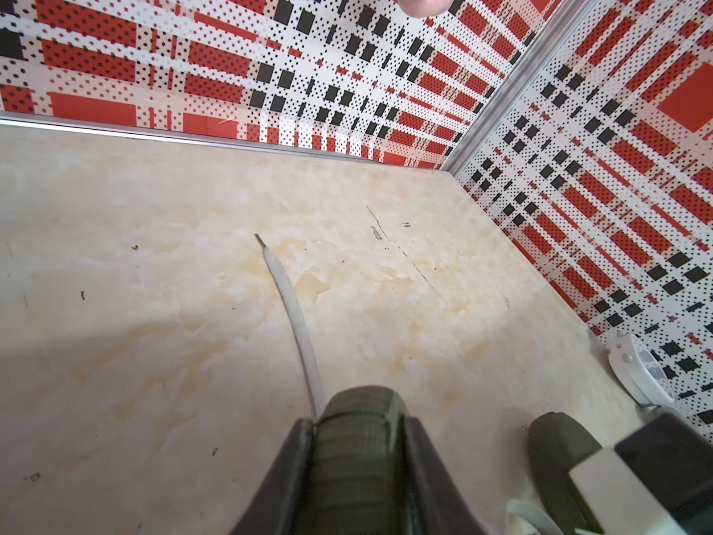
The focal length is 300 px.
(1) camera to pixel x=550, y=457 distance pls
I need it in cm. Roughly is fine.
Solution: 27 cm
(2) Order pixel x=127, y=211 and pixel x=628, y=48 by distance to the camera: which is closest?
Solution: Pixel x=127, y=211
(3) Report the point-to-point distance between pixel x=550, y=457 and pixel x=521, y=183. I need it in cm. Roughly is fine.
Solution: 55 cm
